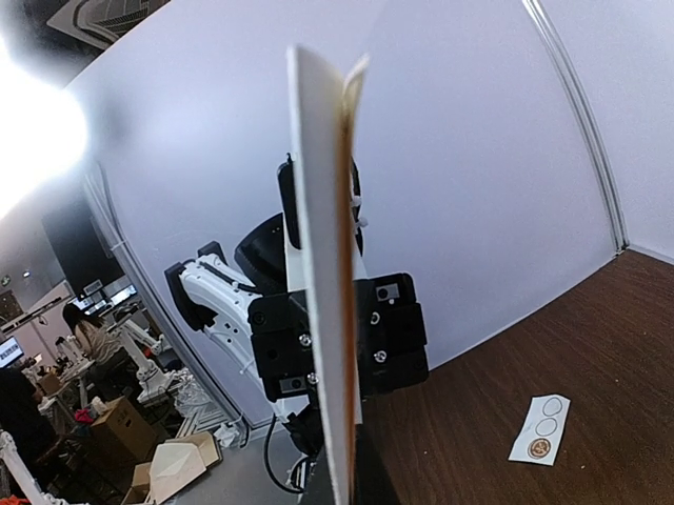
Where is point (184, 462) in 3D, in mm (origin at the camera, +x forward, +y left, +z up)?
(704, 381, -515)

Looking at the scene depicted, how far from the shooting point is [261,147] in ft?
2.065

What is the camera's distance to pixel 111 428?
2.113m

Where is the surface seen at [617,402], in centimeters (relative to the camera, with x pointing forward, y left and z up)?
(36.4, -38.5, -21.3)

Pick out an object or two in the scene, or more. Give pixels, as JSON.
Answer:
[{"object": "sheet", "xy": [324, 316]}]

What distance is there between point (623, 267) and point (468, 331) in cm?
38.0

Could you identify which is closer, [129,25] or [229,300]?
[229,300]

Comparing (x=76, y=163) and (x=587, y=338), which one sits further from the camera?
(x=76, y=163)

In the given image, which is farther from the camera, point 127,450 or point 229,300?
point 127,450

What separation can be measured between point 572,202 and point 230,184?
72.2 centimetres

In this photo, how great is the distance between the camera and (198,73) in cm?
59.0

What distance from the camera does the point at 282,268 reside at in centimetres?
27.3

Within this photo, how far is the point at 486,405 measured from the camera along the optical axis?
0.517m

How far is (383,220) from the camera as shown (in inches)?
26.34

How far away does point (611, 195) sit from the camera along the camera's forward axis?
25.72 inches

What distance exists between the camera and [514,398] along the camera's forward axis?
496mm

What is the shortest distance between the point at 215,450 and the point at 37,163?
0.750m

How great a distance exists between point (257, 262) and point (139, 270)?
540mm
